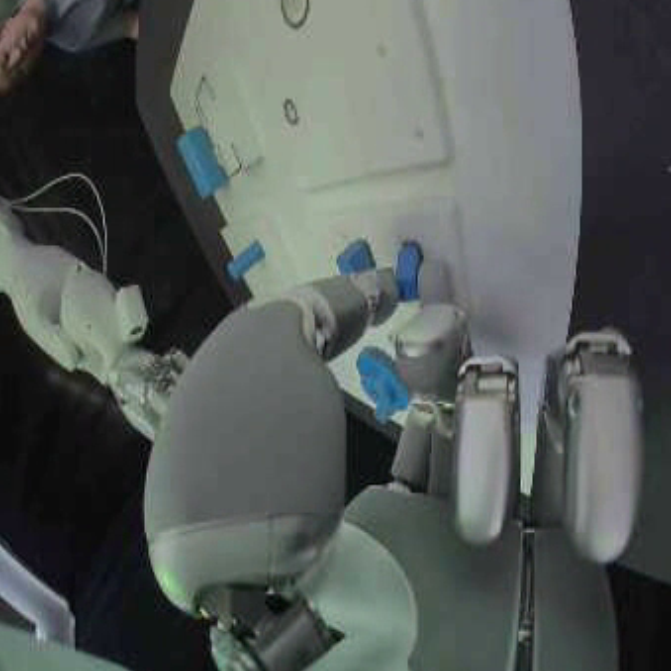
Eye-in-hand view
Distance of pixel (287, 274) from the lens? Round it. Don't use digits.
twenty-seven centimetres
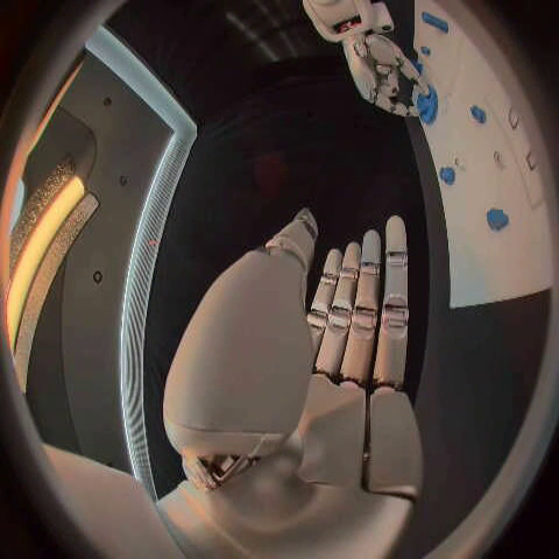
Distance of pixel (160, 198) from the lens? Round it. Don't use digits.
one hundred sixteen centimetres
